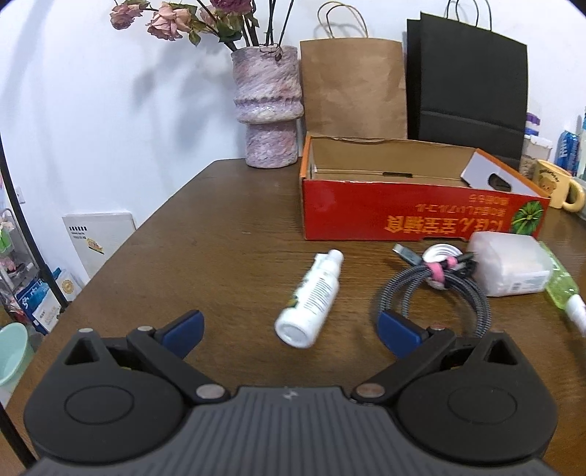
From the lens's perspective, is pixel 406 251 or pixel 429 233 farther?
pixel 429 233

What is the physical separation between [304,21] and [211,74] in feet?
0.799

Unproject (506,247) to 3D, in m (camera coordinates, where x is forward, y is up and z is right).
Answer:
(0.200, -0.003, 0.202)

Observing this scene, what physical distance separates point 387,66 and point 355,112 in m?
0.119

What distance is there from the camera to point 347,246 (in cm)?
28.7

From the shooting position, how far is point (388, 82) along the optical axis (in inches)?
17.15

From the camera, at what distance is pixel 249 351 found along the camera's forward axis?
184mm

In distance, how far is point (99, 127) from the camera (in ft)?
2.015

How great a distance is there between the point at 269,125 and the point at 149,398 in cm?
49.6

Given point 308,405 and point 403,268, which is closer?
point 308,405

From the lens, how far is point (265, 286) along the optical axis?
24.3 cm

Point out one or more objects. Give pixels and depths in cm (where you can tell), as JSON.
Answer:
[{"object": "brown paper bag", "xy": [353, 88], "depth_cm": 45.5}, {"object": "open red cardboard box", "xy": [403, 212], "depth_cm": 26.6}, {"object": "translucent white box", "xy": [509, 267], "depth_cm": 18.3}, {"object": "black bag", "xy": [473, 84], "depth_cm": 36.3}, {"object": "green bottle", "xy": [559, 284]}, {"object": "pink vase", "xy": [269, 106], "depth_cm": 44.3}]

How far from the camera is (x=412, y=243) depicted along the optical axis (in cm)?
28.5

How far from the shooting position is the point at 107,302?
0.225 meters

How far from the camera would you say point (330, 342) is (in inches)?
7.37

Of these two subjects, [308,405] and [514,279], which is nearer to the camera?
[308,405]

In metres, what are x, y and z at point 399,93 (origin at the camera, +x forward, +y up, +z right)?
(0.443, 0.294, 0.210)

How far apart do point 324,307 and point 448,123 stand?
446mm
